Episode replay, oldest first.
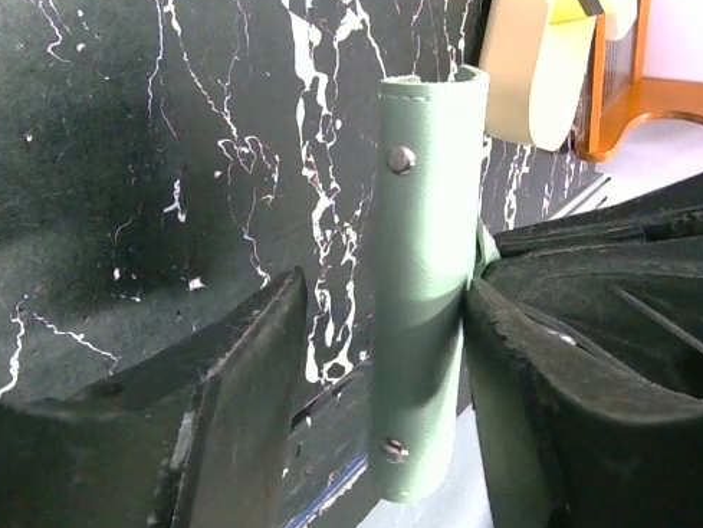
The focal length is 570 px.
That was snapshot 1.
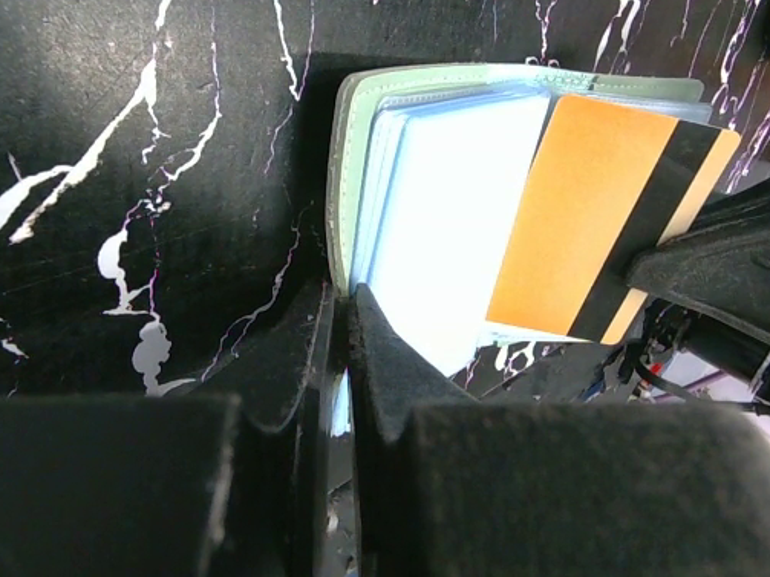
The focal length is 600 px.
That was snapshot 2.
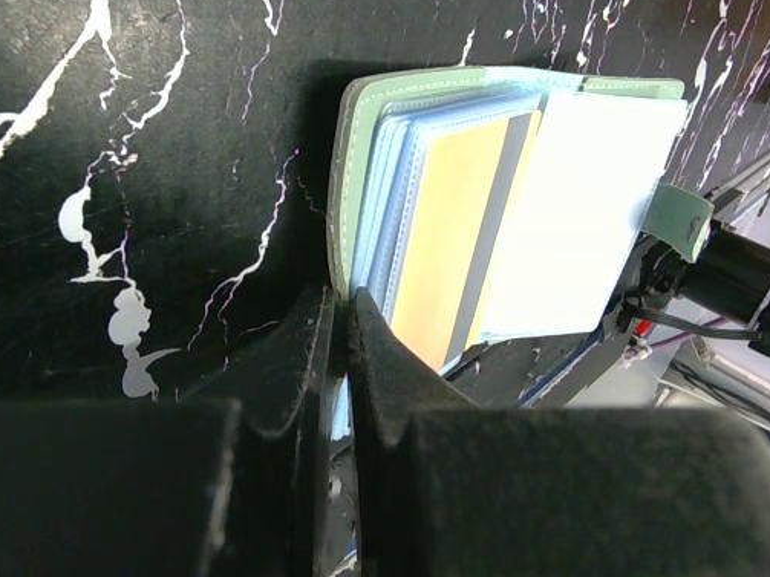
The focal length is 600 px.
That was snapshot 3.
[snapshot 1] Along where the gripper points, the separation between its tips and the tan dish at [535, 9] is 0.229 m.
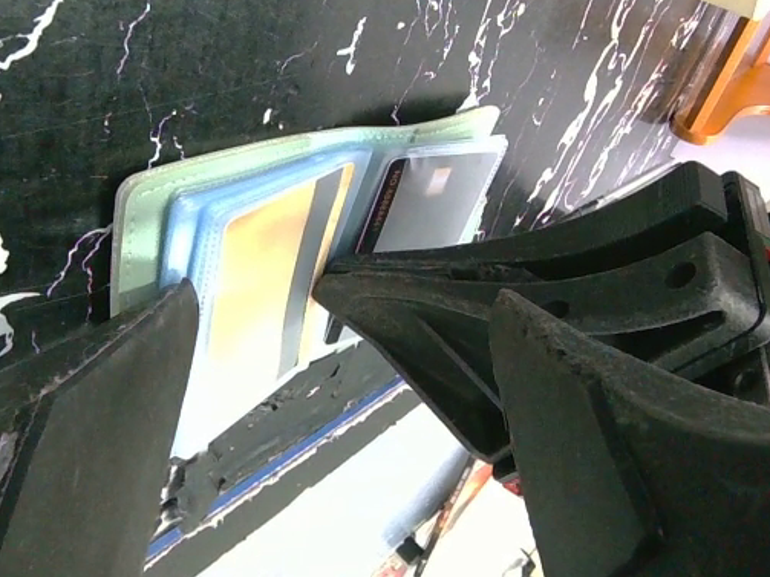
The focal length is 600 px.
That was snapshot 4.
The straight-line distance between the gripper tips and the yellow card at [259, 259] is 0.029 m.
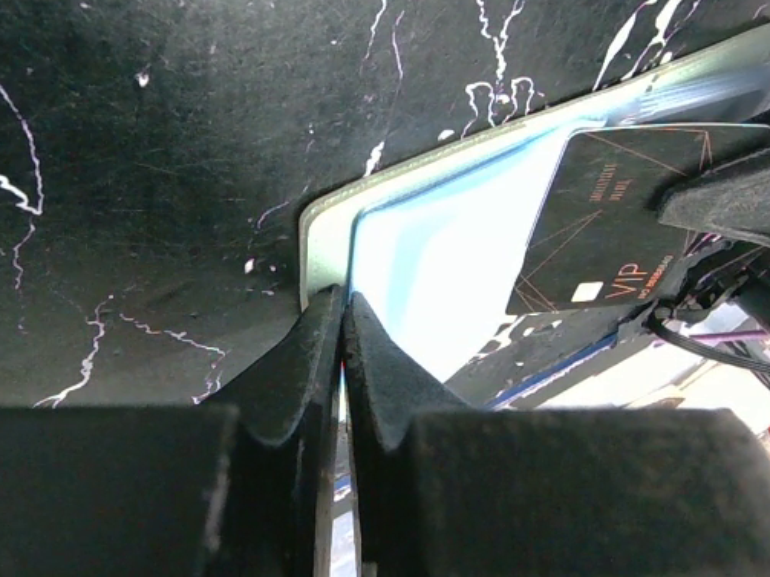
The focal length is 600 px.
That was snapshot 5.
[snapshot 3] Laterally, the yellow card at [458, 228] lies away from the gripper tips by 0.031 m to the right.
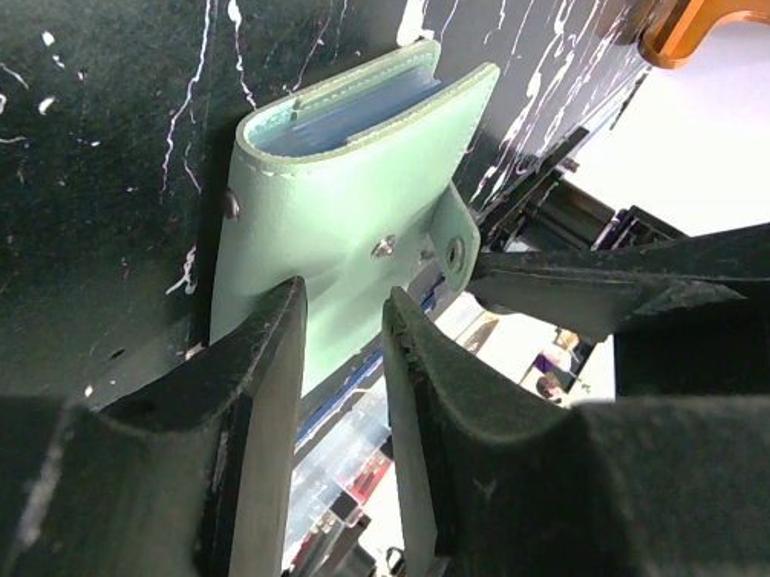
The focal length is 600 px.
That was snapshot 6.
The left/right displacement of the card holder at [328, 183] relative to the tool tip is 0.002 m to the left.
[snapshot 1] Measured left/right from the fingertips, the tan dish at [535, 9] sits 0.088 m to the right.
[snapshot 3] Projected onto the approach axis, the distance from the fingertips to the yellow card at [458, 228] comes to 0.020 m.
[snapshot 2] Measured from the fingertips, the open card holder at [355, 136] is 0.043 m away.
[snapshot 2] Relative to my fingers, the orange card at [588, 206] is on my right.
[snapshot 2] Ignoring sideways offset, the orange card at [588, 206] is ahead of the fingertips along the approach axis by 0.039 m.
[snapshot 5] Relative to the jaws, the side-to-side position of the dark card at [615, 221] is 0.082 m to the right.
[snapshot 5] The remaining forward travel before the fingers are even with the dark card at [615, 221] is 0.033 m.
